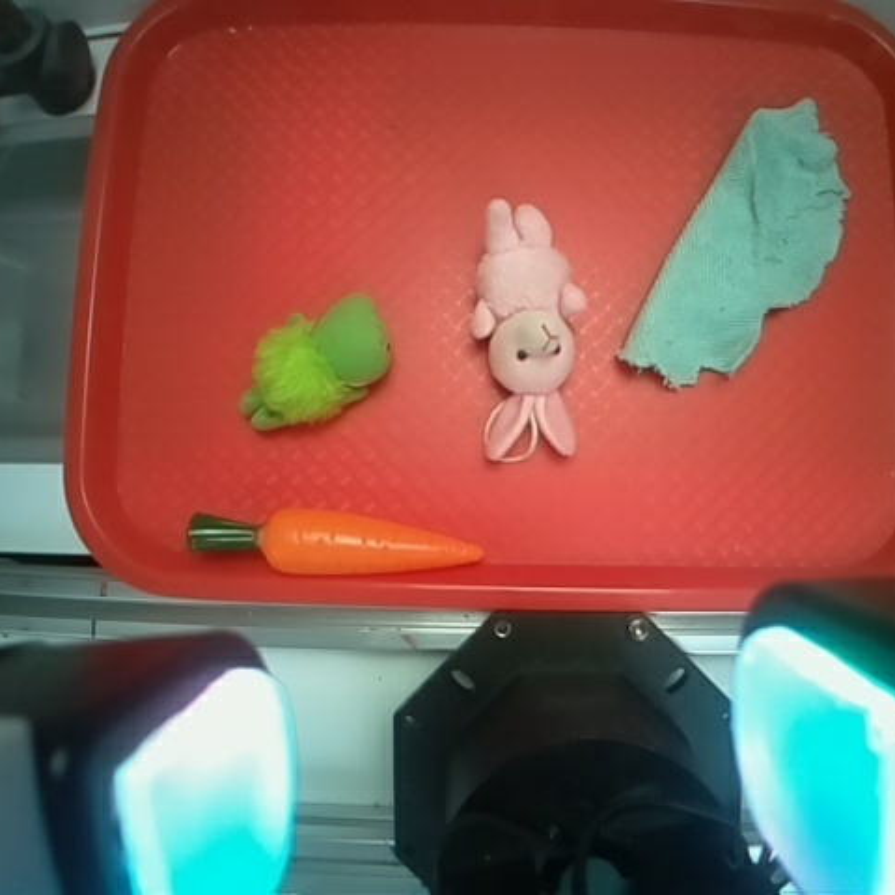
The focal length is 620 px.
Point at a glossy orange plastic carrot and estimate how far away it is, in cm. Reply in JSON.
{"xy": [355, 541], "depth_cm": 25.6}
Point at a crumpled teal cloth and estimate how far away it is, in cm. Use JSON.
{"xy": [746, 245], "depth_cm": 28.0}
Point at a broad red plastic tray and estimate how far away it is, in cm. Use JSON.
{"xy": [515, 77], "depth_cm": 29.7}
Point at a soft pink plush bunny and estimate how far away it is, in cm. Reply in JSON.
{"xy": [526, 327], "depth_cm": 25.1}
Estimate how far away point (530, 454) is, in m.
0.274
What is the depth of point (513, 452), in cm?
27.6
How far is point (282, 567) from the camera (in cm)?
25.5
